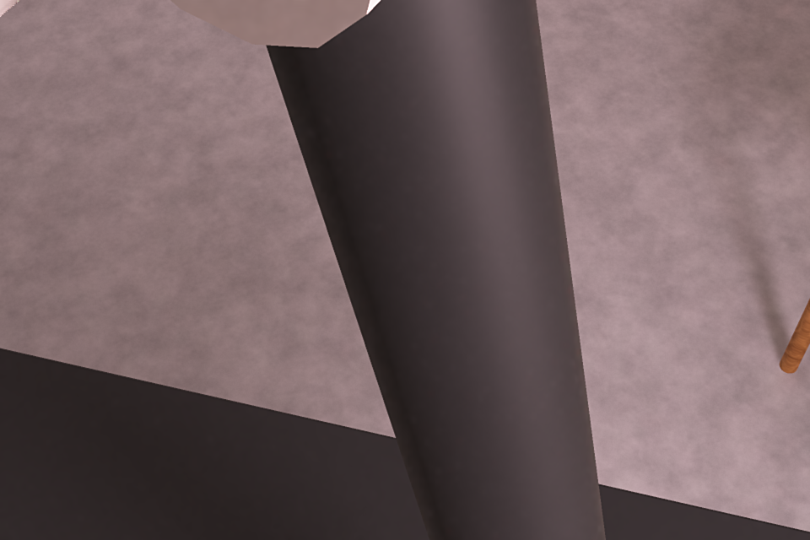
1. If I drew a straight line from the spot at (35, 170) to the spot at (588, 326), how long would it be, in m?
1.0 m
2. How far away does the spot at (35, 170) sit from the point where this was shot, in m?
2.2 m
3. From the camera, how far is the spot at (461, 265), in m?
0.3 m
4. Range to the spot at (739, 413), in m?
1.9 m
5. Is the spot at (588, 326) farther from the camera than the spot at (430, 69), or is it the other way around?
The spot at (588, 326)
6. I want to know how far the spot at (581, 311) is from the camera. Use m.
2.0 m
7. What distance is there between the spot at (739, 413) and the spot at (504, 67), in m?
1.7 m
